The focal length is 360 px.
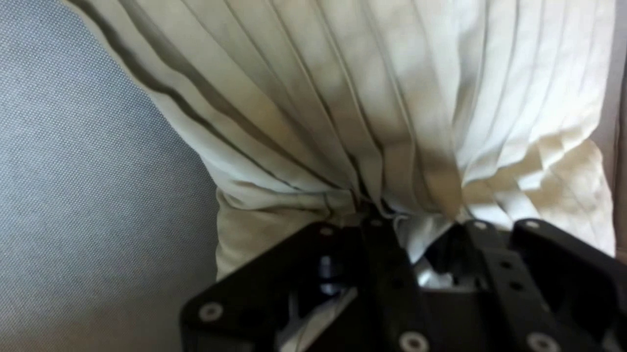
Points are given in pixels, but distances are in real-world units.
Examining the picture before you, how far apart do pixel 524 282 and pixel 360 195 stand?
6.8 centimetres

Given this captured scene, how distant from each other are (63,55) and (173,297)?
0.170 m

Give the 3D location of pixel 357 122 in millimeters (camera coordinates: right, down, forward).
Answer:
(16, -20, 135)

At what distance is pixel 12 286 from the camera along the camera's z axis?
228mm

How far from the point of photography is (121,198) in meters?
0.231

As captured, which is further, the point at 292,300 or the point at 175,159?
the point at 175,159

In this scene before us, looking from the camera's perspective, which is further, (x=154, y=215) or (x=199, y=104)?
(x=154, y=215)

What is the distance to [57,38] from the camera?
0.199 meters

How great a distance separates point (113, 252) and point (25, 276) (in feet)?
0.173

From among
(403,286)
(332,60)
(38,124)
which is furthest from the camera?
(38,124)

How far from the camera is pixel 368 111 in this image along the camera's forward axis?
0.441 ft

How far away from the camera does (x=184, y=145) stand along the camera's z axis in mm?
232

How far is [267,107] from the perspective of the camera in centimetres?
13.8

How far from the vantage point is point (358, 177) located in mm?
143

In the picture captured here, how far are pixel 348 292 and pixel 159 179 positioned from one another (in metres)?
0.161

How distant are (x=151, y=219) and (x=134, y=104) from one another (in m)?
0.076

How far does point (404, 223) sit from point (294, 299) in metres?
0.060

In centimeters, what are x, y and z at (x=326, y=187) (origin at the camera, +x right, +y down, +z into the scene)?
(0.4, 0.5, 14.5)

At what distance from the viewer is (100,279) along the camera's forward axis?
241 millimetres

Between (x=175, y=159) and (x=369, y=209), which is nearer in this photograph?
(x=369, y=209)

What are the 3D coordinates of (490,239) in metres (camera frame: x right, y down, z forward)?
(0.056, 0.020, 0.115)

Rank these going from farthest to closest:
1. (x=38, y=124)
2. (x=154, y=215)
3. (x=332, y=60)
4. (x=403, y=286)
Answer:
(x=154, y=215) → (x=38, y=124) → (x=332, y=60) → (x=403, y=286)

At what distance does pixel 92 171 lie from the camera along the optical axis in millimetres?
221
